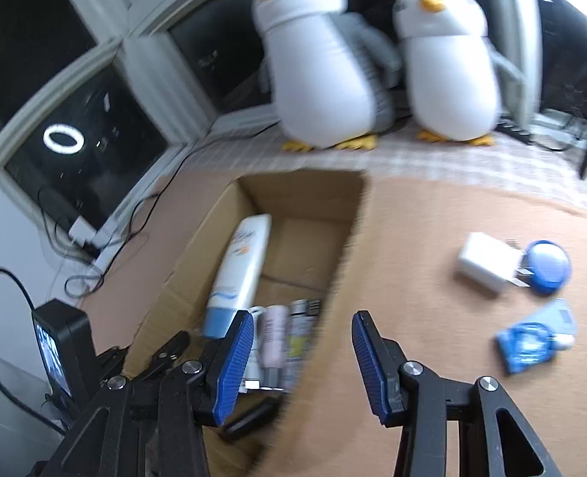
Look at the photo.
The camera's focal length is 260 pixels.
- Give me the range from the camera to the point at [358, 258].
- 7.5 in
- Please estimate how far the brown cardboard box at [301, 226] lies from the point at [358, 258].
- 4.4 in
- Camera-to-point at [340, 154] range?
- 14.2 in
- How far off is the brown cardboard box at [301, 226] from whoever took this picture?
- 11.5 in
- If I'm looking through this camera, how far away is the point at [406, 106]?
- 14.7 in
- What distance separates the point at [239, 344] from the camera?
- 3.7 in
